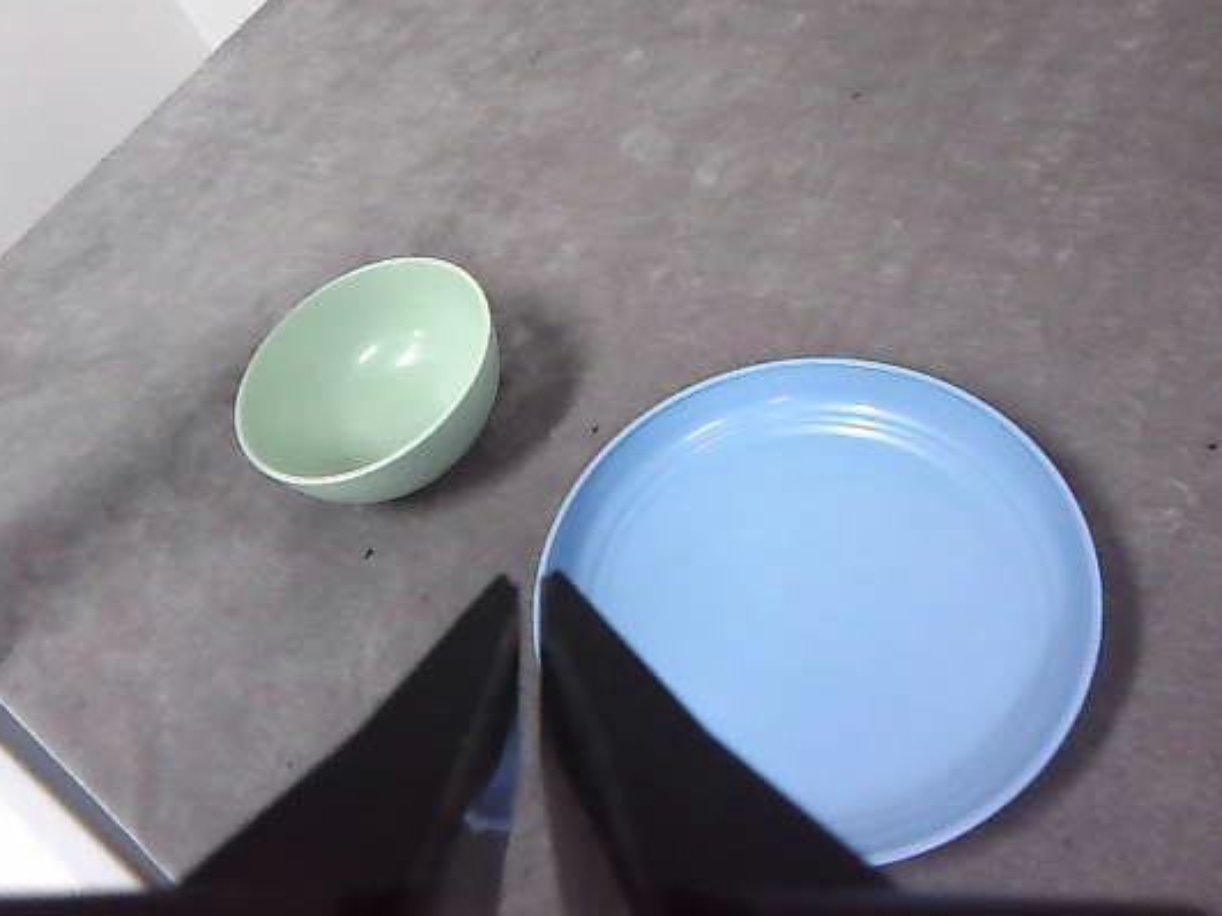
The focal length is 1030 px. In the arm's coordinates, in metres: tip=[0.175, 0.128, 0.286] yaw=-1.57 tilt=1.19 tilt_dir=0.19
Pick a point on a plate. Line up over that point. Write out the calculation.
Plate: at (829, 597)
Going straight down, the gripper lands: below the picture
Gap right in the picture ≈ 0.011 m
Gap up in the picture ≈ 0.145 m
Picture right, in the arm's axes = (cos(yaw), sin(yaw)) = (cos(-1.57), sin(-1.57)) = (0.001, -1.000)
Picture up, in the arm's axes = (-sin(yaw), cos(yaw)) = (1.000, 0.001)
Move = gap right × picture right + gap up × picture up = 0.011 × (0.001, -1.000) + 0.145 × (1.000, 0.001) = (0.145, -0.011) m
New position = tip + move = (0.175, 0.128) + (0.145, -0.011) = (0.320, 0.117) m
Length of the move = √(0.145² + (-0.011)²) = 0.145 m
Lined up already (within 0.02 m)? 0.145 ≥ 0.02, so no
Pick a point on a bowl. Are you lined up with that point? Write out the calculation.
Bowl: at (371, 380)
Going straight down, the gripper lands: below the picture
Gap right in the picture ≈ -0.197 m
Gap up in the picture ≈ 0.317 m
Picture right, in the arm's axes = (cos(yaw), sin(yaw)) = (cos(-1.57), sin(-1.57)) = (0.001, -1.000)
Picture up, in the arm's axes = (-sin(yaw), cos(yaw)) = (1.000, 0.001)
Move = gap right × picture right + gap up × picture up = -0.197 × (0.001, -1.000) + 0.317 × (1.000, 0.001) = (0.317, 0.197) m
New position = tip + move = (0.175, 0.128) + (0.317, 0.197) = (0.492, 0.325) m
Length of the move = √(0.317² + 0.197²) = 0.373 m
Lined up (within 0.02 m)? 0.373 ≥ 0.02, so no
